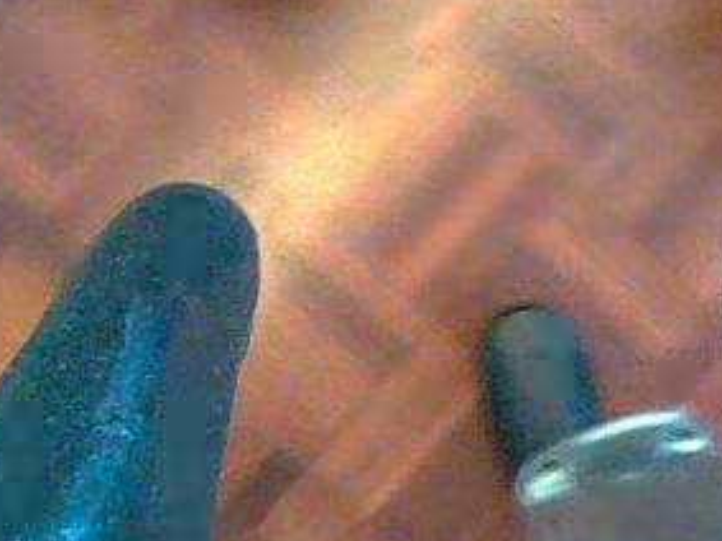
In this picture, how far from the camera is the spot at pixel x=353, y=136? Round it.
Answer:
That's 67 cm.
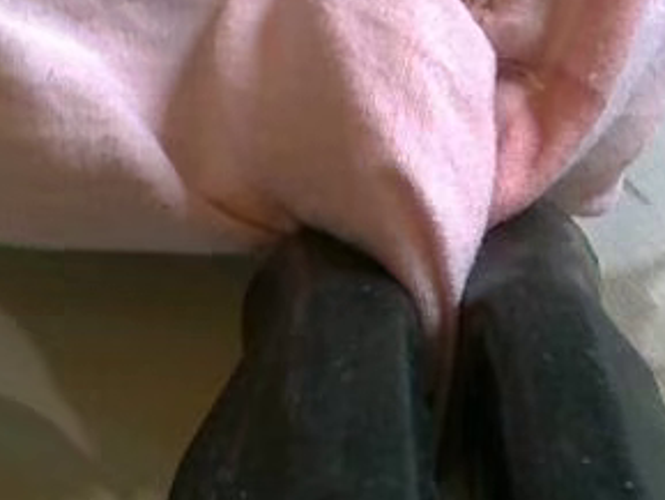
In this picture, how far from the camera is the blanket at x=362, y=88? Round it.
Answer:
That's 7 cm.
